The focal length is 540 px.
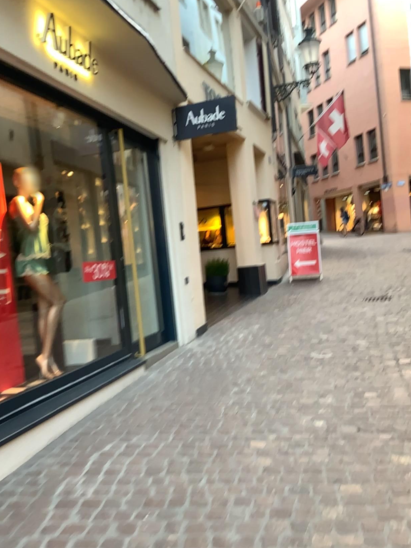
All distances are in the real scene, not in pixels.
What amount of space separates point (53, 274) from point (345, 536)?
3.15 metres

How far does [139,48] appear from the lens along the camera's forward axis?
14.9ft

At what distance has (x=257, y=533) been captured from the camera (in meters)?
2.26

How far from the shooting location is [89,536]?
231cm

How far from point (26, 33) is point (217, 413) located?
281cm

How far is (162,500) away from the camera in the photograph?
2.58m

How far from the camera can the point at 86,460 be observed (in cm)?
306

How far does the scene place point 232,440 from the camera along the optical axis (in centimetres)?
324

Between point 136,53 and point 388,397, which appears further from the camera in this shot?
point 136,53

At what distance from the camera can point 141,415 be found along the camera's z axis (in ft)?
12.3

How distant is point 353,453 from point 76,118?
11.1ft

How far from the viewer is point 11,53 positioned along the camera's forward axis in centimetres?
326

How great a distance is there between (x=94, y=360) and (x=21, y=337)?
2.12 feet

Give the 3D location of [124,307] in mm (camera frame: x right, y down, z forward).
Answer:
(-747, 307, 4938)

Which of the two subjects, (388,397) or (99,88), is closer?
(388,397)

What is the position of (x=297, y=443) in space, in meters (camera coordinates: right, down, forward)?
(0.54, 0.99, 3.14)

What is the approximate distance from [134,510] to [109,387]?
195 cm

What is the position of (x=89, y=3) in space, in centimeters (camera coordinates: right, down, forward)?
(-80, -187, 368)

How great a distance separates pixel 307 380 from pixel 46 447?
6.86 ft

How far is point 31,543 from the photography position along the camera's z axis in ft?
7.46
